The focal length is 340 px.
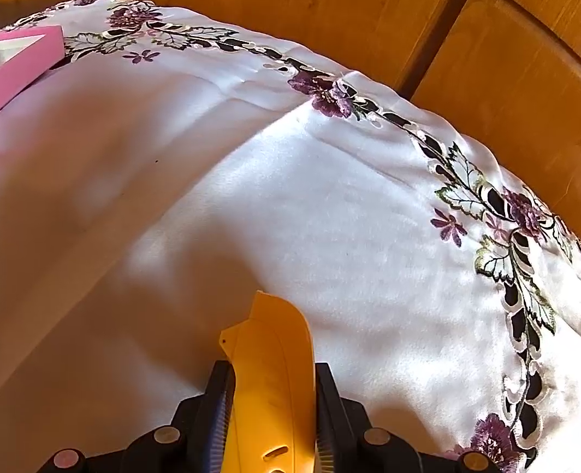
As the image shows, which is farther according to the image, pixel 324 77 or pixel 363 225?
pixel 324 77

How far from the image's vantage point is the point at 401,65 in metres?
0.339

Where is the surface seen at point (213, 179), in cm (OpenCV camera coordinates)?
(-3.8, -2.9, 16.4)

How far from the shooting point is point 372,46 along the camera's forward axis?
336 mm

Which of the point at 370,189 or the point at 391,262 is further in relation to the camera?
the point at 370,189

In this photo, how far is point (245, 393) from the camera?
93 mm

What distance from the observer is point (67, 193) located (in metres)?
0.133

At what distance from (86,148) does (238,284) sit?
11.3 centimetres

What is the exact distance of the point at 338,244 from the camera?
16.8 centimetres

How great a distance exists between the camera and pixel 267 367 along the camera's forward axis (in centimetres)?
9.7

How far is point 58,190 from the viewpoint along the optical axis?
0.133m

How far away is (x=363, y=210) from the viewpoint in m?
0.188

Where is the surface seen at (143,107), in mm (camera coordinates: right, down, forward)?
(-89, -83, 184)

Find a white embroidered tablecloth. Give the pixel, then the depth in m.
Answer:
[223,185], 0.164 m

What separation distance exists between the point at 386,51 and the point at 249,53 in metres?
0.167

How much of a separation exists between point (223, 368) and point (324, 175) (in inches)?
5.11

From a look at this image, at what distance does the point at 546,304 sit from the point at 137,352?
272 millimetres

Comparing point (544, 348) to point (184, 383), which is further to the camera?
point (544, 348)
